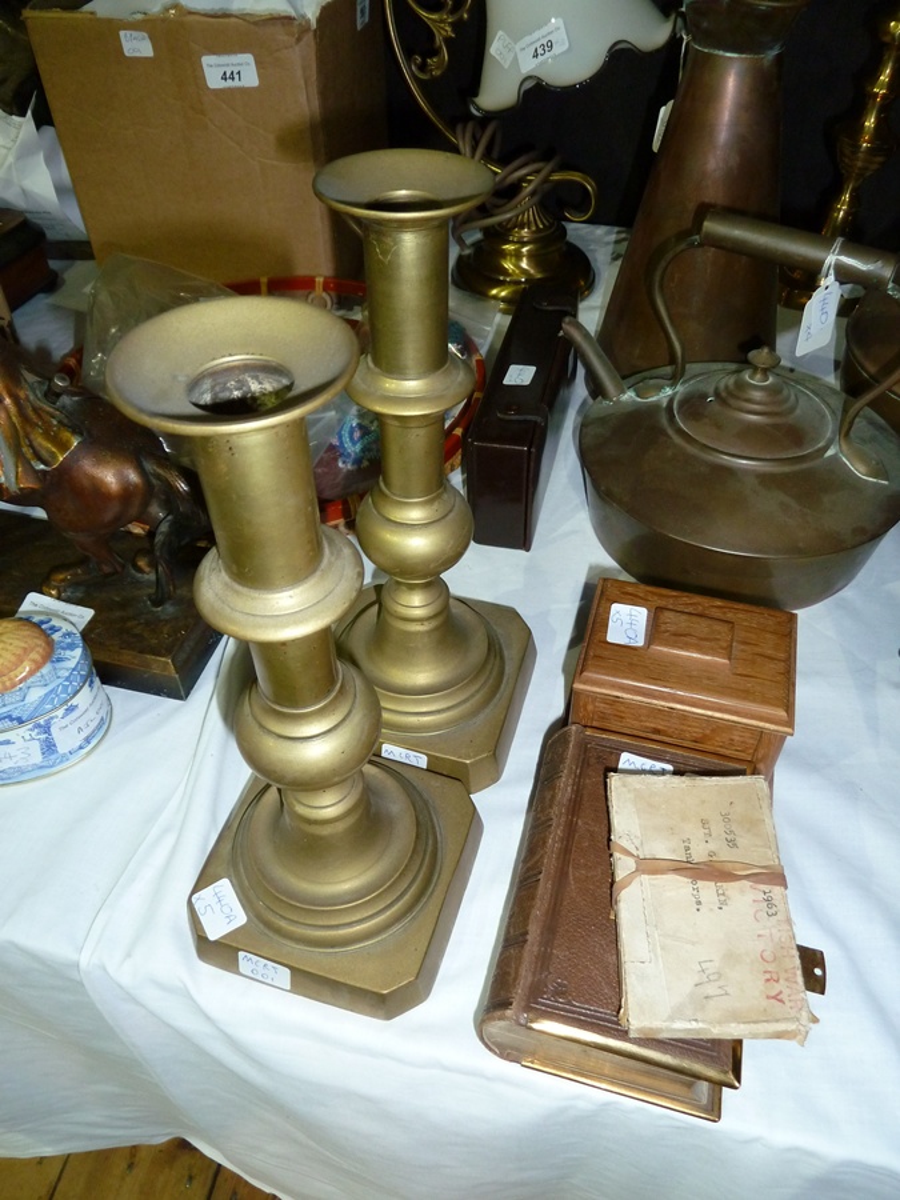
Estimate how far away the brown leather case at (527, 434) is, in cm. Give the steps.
Opposite edges: (554, 283), (484, 545)
True span ≈ 27.9 cm
Span in pixels = sqrt((554 - 484)^2 + (545 - 283)^2) = 271 px
Focal length ≈ 850 px
Depth = focal length * true span / span in pixels = 850 * 27.9 / 271 = 87.5 cm
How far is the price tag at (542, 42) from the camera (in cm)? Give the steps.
Opposite edges: (517, 60), (566, 30)
True span ≈ 5.9 cm
Span in pixels = sqrt((566 - 517)^2 + (60 - 30)^2) = 57 px
Depth = focal length * true span / span in pixels = 850 * 5.9 / 57 = 88.0 cm
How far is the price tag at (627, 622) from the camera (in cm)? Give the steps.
Opposite edges: (630, 604), (624, 646)
True span ≈ 3.2 cm
Span in pixels = sqrt((630 - 624)^2 + (646 - 604)^2) = 42 px
Depth = focal length * true span / span in pixels = 850 * 3.2 / 42 = 64.8 cm
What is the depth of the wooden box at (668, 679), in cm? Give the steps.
Opposite edges: (580, 648), (795, 702)
True span ≈ 16.5 cm
Span in pixels = sqrt((795 - 580)^2 + (702 - 648)^2) = 222 px
Depth = focal length * true span / span in pixels = 850 * 16.5 / 222 = 63.2 cm
